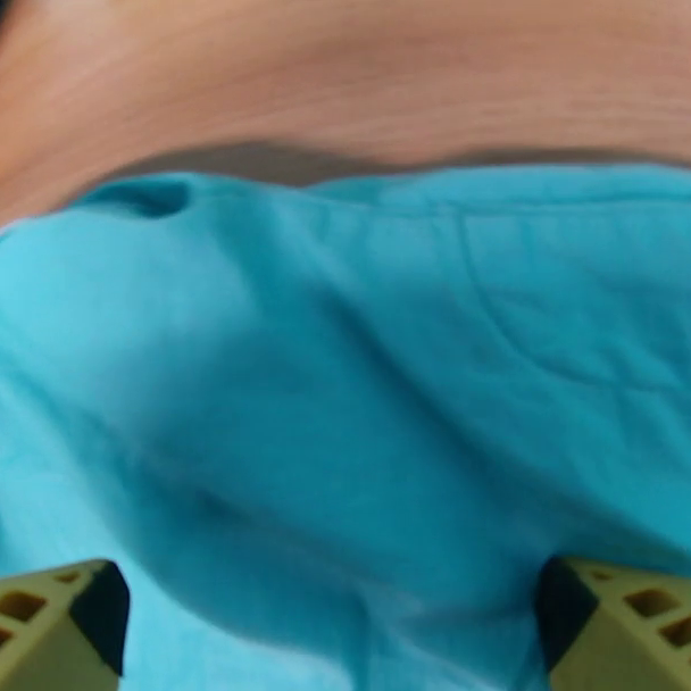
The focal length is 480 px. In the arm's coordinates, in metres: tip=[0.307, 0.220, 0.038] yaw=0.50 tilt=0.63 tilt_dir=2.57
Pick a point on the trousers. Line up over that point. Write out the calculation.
Trousers: at (347, 398)
Where the gripper would land: (365, 574)
Gap right in the image ≈ -0.004 m
Gap up in the image ≈ 0.041 m
Image right, in the arm's axes = (cos(yaw), sin(yaw)) = (cos(0.50), sin(0.50)) = (0.878, 0.479)
Image up, in the arm's axes = (-sin(yaw), cos(yaw)) = (-0.479, 0.878)
Move = gap right · image right + gap up · image up = -0.004 · (0.878, 0.479) + 0.041 · (-0.479, 0.878) = (-0.023, 0.034) m
New position = tip + move = (0.307, 0.220) + (-0.023, 0.034) = (0.284, 0.254) m
Length of the move = √((-0.023)² + 0.034²) = 0.041 m
Lined up to begin with (within 0.02 m)? 0.041 ≥ 0.02, so no
